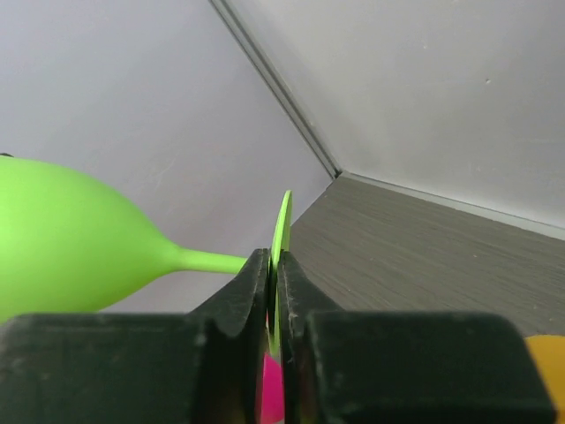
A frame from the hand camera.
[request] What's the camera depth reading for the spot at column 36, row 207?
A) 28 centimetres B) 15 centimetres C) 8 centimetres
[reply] B
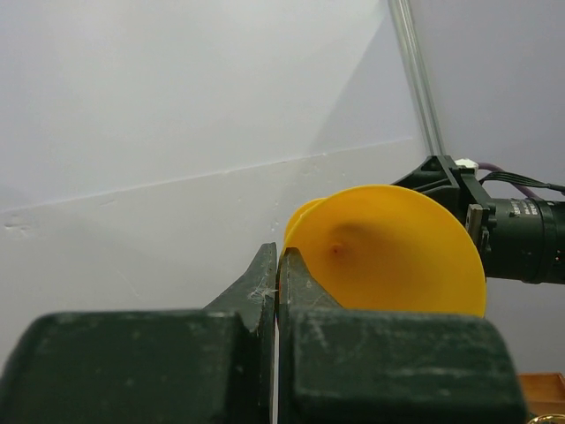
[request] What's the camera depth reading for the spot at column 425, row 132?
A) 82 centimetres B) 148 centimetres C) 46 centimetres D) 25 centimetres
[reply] A
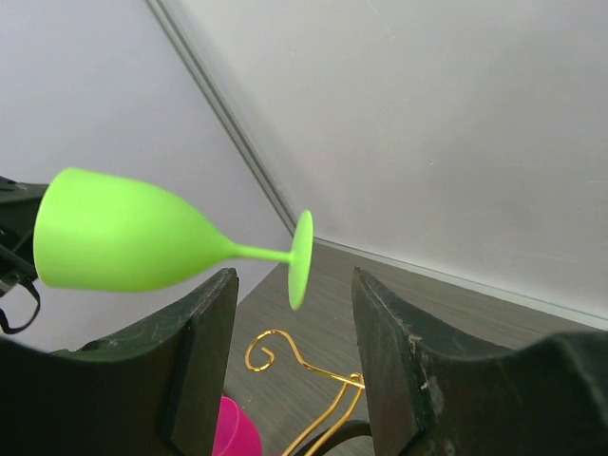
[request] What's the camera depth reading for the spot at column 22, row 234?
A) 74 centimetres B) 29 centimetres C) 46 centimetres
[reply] B
